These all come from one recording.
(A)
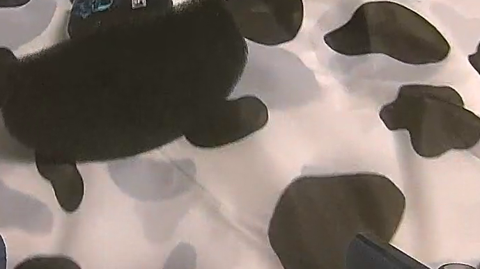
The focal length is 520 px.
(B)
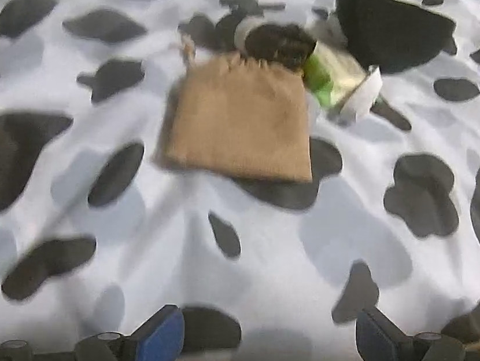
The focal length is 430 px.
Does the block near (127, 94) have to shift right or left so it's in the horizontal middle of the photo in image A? right
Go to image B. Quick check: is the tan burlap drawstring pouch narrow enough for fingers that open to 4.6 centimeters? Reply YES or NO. NO
